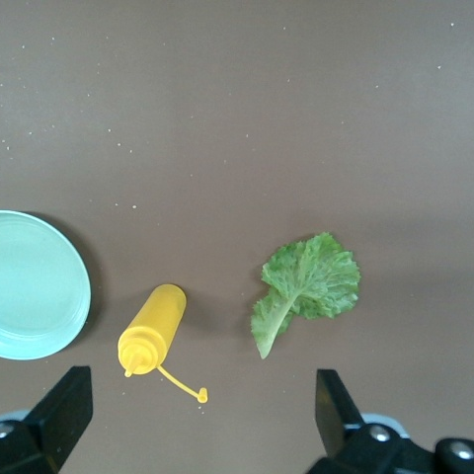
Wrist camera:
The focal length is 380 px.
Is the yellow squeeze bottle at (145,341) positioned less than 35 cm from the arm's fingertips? yes
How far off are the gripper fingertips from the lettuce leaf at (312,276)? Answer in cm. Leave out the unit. 32.8
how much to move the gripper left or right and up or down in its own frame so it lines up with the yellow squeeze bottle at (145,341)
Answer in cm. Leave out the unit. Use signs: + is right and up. -6.8, -5.6
